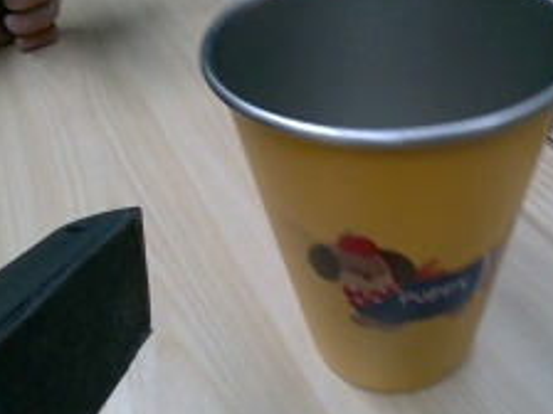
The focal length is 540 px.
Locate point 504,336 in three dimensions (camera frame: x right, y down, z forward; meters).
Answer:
(0.080, 0.046, 0.180)

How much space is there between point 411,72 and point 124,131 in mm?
188

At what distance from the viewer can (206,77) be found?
0.111 metres

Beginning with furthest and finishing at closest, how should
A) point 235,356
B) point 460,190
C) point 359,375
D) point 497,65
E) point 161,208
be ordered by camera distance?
point 161,208
point 235,356
point 359,375
point 497,65
point 460,190

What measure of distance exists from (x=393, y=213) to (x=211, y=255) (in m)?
0.134

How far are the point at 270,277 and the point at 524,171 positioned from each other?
0.126 m

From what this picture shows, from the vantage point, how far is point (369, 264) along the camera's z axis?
0.396ft

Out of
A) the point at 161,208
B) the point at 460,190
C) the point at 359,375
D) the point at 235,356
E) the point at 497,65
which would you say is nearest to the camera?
the point at 460,190

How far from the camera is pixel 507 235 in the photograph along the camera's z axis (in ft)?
0.420

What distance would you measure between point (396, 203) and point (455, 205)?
0.50 inches

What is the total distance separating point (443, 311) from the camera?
0.135 metres

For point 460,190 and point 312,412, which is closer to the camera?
point 460,190

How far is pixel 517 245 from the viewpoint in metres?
0.208

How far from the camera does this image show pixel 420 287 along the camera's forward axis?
0.411 ft

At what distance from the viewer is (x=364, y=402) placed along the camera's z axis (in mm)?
172

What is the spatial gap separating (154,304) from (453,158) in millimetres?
151

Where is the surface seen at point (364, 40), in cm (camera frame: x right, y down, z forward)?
(2.7, -5.1, 15.9)

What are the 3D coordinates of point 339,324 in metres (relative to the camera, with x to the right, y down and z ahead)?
(0.018, 0.033, 0.149)

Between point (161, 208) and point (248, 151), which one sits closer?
point (248, 151)

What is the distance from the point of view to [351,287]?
0.427 ft

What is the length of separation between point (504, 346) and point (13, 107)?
30.3cm

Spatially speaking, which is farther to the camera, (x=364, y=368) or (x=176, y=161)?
(x=176, y=161)

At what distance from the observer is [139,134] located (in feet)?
0.986
